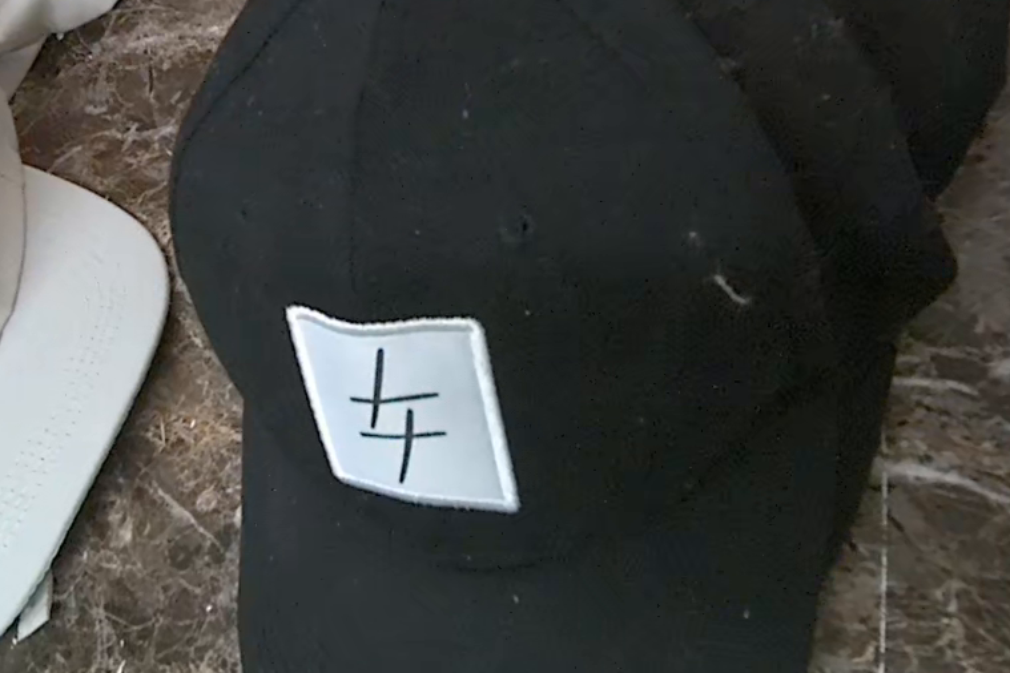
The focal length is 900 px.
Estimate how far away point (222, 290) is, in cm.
22.3
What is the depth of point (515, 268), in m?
0.175
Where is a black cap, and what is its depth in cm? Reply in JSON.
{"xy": [564, 153], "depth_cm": 16.9}
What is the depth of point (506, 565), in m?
0.214
